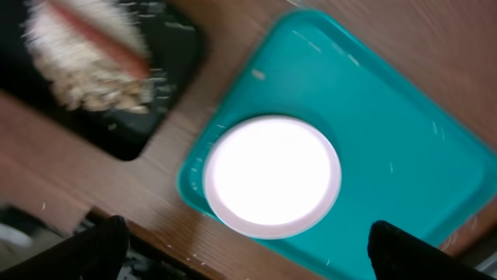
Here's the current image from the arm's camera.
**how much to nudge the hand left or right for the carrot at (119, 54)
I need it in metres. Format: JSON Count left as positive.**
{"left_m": 0.138}

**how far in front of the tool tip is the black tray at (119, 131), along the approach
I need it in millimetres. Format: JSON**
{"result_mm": 229}

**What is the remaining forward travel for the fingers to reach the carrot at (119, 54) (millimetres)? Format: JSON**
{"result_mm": 211}

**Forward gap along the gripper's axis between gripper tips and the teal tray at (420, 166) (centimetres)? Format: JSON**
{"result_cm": 24.5}

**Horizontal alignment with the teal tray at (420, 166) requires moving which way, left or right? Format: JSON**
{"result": "right"}

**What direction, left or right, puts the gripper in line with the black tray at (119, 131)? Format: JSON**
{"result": "left"}

